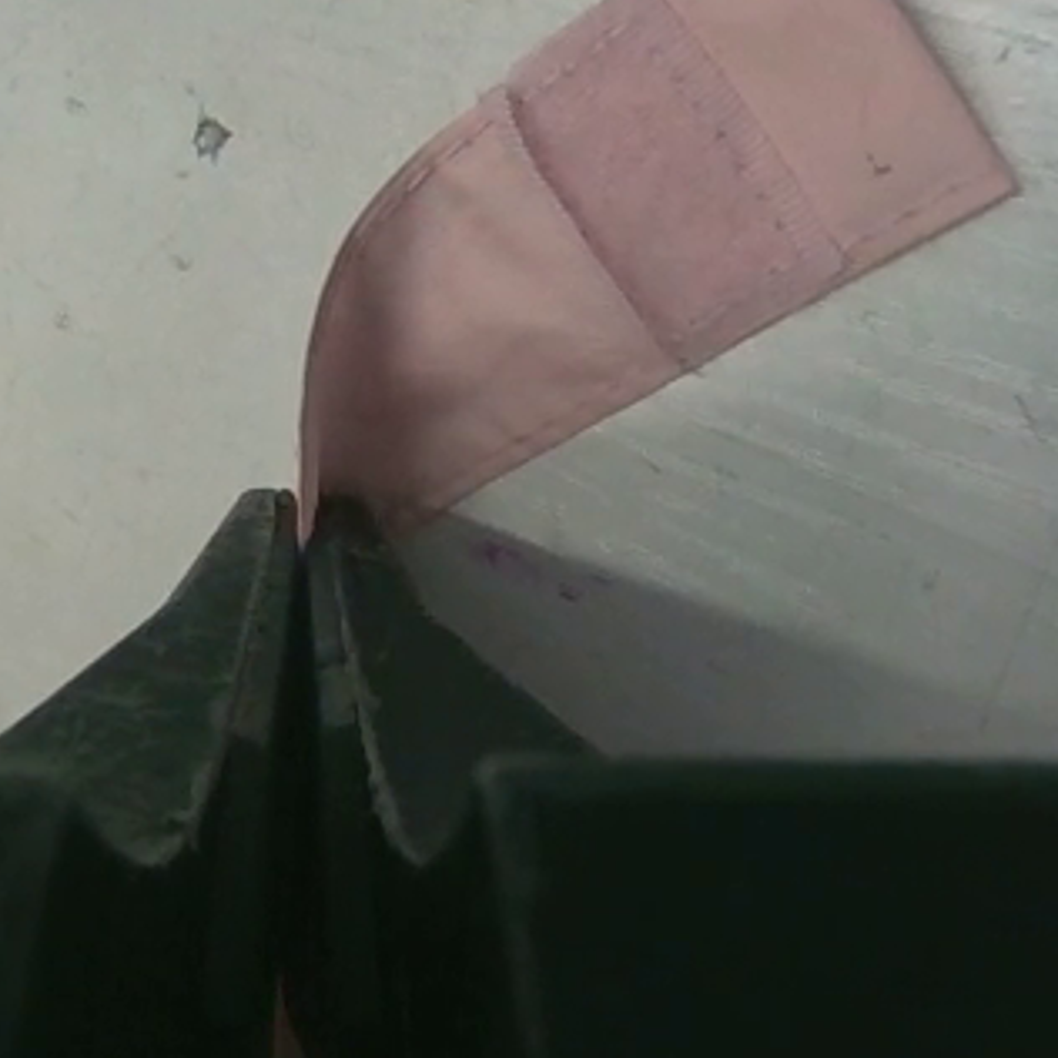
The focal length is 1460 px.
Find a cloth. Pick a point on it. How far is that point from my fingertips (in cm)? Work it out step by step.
Where the fingertips would meet: pixel (301, 528), depth: about 14.9 cm
Cloth: pixel (721, 148), depth: about 12.3 cm
Forward = object depth - fingertip depth = 12.3 - 14.9 = -2.6 cm
Right of the fingertips: about 3.6 cm
Down from the fingertips: about -3.5 cm
Total distance = sqrt(forward^2 + right^2 + down^2) = sqrt((-2.6)^2 + 3.6^2 + (-3.5)^2) = 5.7 cm
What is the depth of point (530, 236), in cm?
13.5
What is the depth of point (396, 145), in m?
0.143
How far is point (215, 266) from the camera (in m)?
0.158
